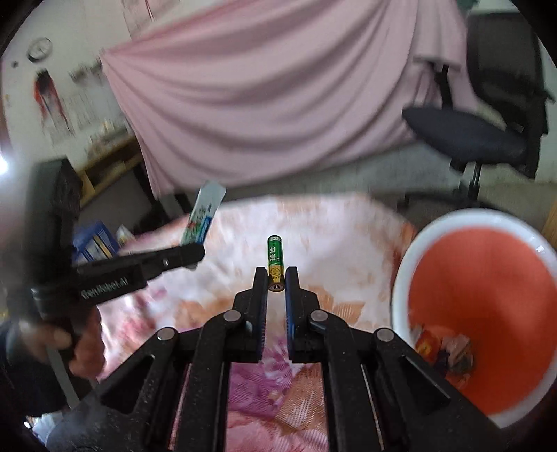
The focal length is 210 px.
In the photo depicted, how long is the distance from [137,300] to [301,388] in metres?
0.22

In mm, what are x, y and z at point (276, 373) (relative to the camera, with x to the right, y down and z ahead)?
(2, 110, 127)

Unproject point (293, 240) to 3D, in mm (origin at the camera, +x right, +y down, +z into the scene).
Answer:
(24, 23, 264)

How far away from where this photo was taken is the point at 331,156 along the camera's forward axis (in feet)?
3.04

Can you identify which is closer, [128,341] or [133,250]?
[128,341]

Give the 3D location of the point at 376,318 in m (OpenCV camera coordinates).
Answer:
(0.083, 0.079, 0.148)

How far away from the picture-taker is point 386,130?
784 millimetres

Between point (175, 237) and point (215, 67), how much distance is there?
85.8 centimetres

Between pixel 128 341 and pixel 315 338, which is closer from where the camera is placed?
pixel 315 338

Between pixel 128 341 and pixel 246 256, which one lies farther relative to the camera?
pixel 246 256

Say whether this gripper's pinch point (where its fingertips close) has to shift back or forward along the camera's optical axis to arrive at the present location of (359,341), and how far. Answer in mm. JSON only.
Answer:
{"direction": "back", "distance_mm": 63}

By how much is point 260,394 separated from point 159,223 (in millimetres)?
1601

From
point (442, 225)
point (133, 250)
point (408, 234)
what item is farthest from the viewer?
point (133, 250)

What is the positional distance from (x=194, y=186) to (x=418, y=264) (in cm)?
117.4

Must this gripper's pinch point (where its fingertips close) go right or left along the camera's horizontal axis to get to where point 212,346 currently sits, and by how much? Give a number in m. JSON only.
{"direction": "left", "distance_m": 0.022}

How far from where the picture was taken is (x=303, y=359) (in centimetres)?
6.6

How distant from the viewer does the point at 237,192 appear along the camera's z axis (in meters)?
1.27

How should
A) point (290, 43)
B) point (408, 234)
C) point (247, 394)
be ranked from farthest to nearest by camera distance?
1. point (290, 43)
2. point (408, 234)
3. point (247, 394)

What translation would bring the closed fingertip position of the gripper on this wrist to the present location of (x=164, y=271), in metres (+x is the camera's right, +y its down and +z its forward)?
(-0.085, 0.001, 0.016)

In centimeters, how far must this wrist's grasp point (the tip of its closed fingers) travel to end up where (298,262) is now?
10.5

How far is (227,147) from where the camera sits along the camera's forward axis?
1003 mm

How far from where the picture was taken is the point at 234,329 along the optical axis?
73mm

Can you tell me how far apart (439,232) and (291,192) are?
1.01 meters

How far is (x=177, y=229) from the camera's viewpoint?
0.36 meters

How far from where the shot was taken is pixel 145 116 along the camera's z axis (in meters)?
0.93

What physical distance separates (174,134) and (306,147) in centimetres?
68.8

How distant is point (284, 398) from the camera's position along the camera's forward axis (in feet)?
0.36
